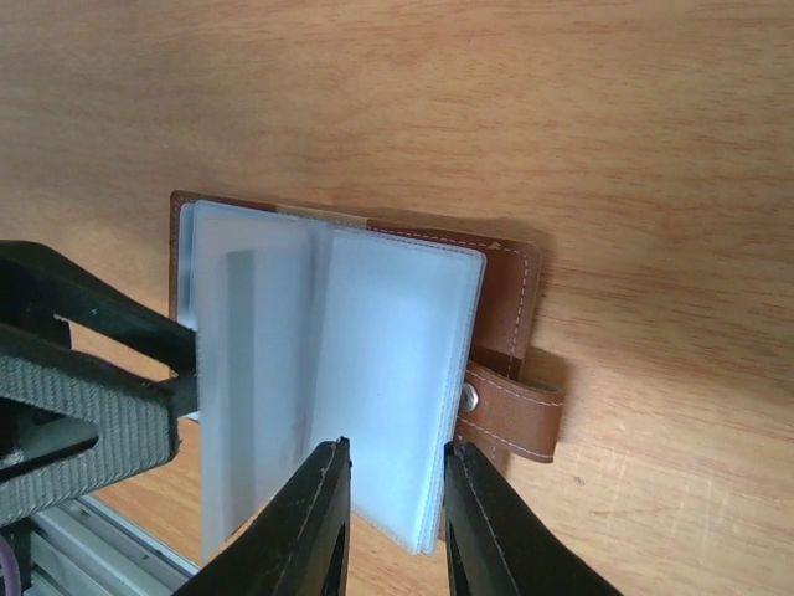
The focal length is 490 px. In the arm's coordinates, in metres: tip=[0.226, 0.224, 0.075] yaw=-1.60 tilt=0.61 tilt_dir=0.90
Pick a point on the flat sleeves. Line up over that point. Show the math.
Flat sleeves: pixel (397, 360)
Spot straight below the gripper: (486, 395)
Error right in the picture ≈ -0.027 m
Error up in the picture ≈ 0.007 m
Picture right, in the arm's axes = (cos(yaw), sin(yaw)) = (cos(-1.60), sin(-1.60)) = (-0.029, -1.000)
Picture up, in the arm's axes = (-sin(yaw), cos(yaw)) = (1.000, -0.029)
Move = error right × picture right + error up × picture up = -0.027 × (-0.029, -1.000) + 0.007 × (1.000, -0.029) = (0.008, 0.027) m
Target = tip + move = (0.226, 0.224) + (0.008, 0.027) = (0.234, 0.251) m
Distance to move = √(0.008² + 0.027²) = 0.028 m
Lined up before the move (within 0.02 m)? 0.028 ≥ 0.02, so no
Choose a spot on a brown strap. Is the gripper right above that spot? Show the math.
Brown strap: pixel (512, 416)
Spot straight below the gripper: (486, 395)
Error right in the picture ≈ 0.007 m
Error up in the picture ≈ -0.006 m
Picture right, in the arm's axes = (cos(yaw), sin(yaw)) = (cos(-1.60), sin(-1.60)) = (-0.029, -1.000)
Picture up, in the arm's axes = (-sin(yaw), cos(yaw)) = (1.000, -0.029)
Move = error right × picture right + error up × picture up = 0.007 × (-0.029, -1.000) + (-0.006) × (1.000, -0.029) = (-0.006, -0.007) m
Target = tip + move = (0.226, 0.224) + (-0.006, -0.007) = (0.220, 0.217) m
Distance to move = √((-0.006)² + (-0.007)²) = 0.009 m
Lined up (within 0.02 m)? 0.009 < 0.02, so yes
